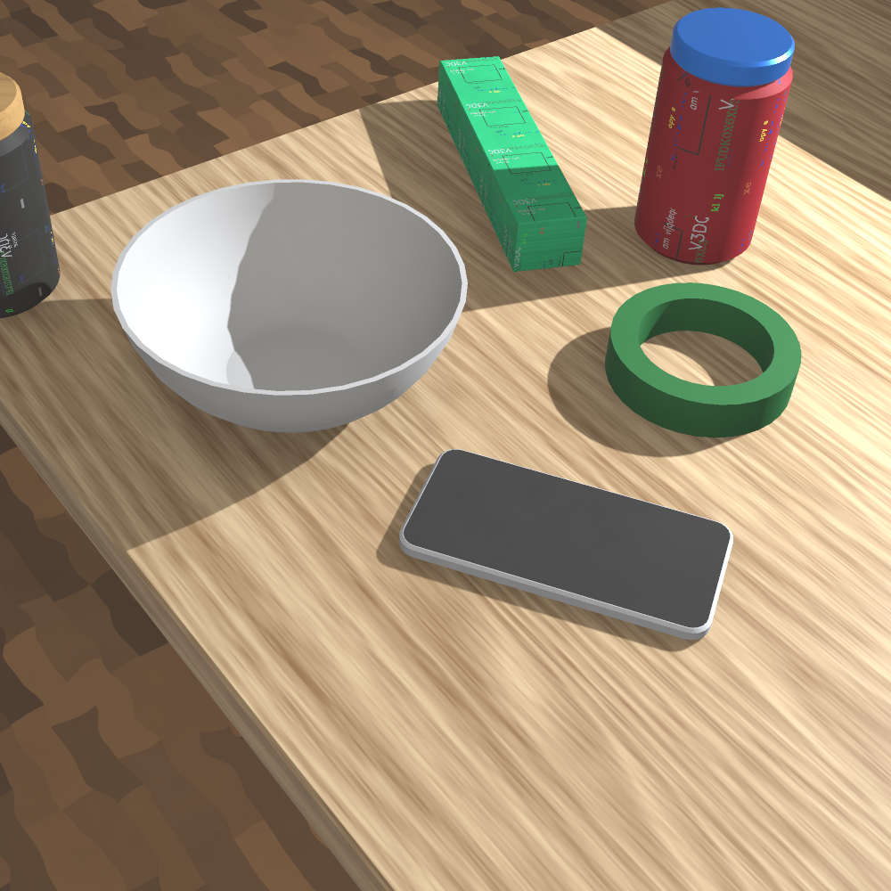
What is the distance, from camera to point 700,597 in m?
0.630

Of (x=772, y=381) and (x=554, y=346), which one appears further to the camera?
(x=554, y=346)

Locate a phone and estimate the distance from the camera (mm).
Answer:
(570, 543), 651 mm

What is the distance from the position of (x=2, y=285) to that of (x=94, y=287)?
0.061 metres

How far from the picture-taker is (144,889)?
4.071 ft

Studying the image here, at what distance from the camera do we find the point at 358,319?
766 mm

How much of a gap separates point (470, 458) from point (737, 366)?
0.589 feet

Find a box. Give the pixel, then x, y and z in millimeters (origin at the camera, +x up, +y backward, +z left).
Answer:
(510, 165), at (176, -840, -41)

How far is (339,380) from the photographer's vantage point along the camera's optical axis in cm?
73.4

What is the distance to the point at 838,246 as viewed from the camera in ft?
2.811

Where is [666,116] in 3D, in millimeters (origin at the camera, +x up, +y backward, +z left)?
(192, -778, -129)

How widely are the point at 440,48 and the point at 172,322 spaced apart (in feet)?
5.984

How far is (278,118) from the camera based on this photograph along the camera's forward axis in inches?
87.67

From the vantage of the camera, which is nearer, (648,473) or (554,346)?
(648,473)

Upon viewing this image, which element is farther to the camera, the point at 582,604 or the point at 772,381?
the point at 772,381

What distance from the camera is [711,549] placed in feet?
2.140

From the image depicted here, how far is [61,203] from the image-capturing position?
202.2 cm

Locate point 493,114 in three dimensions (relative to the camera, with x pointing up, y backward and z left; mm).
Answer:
(218, -883, -31)

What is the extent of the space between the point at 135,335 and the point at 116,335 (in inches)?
4.28
